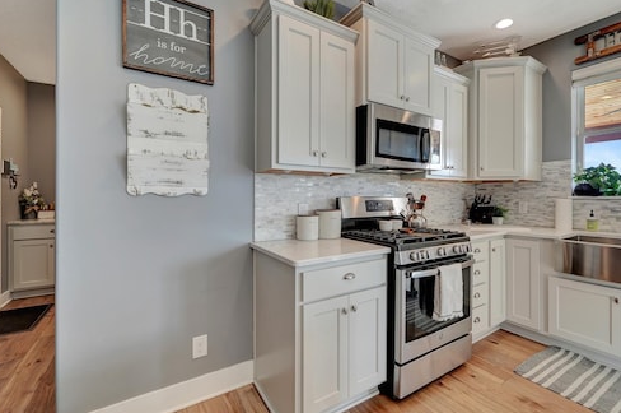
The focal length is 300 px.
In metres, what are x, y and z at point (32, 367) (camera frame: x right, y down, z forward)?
(-2.00, 1.16, 2.37)

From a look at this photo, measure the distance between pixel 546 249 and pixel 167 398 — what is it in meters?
2.99

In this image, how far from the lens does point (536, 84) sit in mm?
2877

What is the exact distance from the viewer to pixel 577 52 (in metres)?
2.72

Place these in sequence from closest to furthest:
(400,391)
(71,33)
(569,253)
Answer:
(71,33), (400,391), (569,253)

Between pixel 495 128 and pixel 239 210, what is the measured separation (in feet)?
8.61

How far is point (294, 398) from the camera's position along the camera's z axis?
1590 mm

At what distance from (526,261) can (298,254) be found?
2174 mm

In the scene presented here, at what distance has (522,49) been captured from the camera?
3.10 m

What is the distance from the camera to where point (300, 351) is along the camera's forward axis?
158 cm

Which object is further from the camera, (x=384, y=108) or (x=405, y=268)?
(x=384, y=108)

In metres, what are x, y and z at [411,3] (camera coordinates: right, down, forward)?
(0.86, -1.71, 2.40)

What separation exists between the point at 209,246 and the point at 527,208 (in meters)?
3.22

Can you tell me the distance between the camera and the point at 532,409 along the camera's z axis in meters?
1.74

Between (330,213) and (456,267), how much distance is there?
3.14 feet

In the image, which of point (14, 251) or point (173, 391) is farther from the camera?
point (14, 251)

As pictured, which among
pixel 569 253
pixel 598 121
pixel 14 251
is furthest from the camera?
pixel 14 251

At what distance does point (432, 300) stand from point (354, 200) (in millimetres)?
943

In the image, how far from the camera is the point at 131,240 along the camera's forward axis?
1750 mm

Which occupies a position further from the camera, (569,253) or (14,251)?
(14,251)

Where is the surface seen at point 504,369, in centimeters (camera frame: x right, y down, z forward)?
(144, 119, 216)

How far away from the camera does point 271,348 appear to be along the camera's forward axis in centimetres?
185

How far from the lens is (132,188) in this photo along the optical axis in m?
1.72
